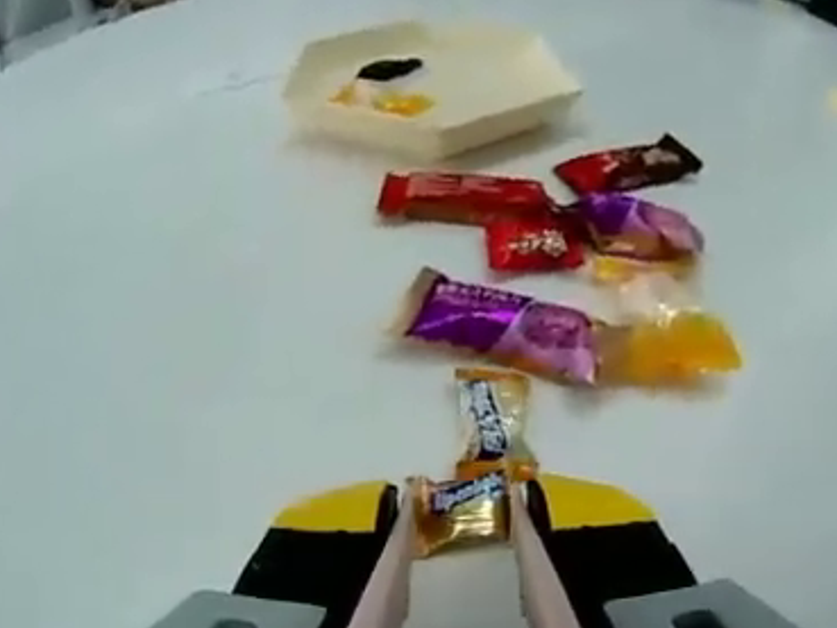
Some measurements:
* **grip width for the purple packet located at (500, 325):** 2.6 centimeters
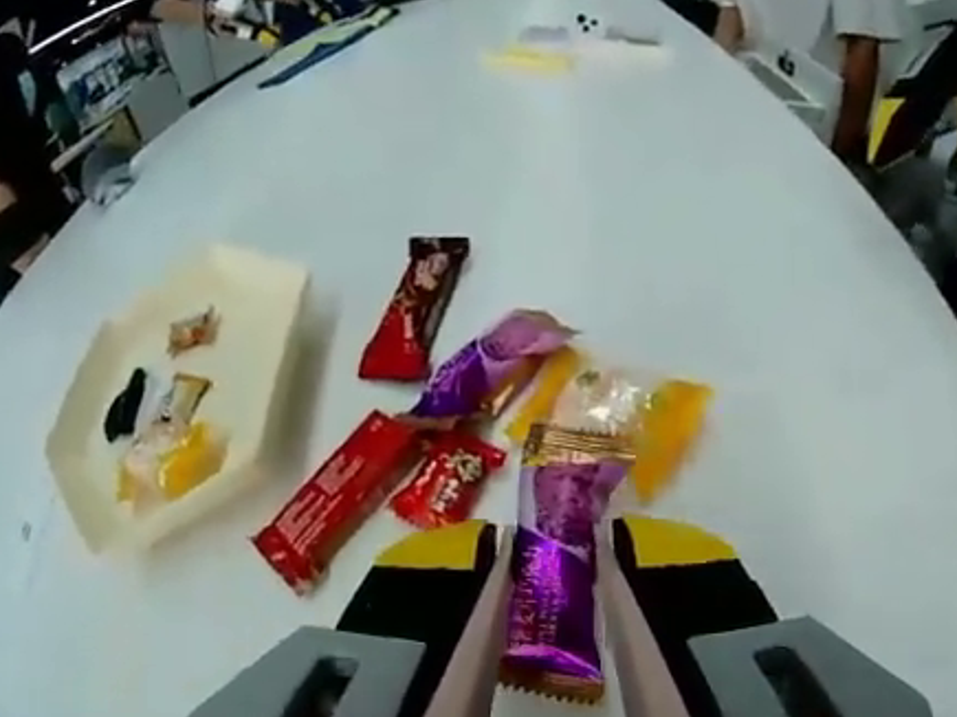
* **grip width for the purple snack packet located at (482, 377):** 3.0 centimeters
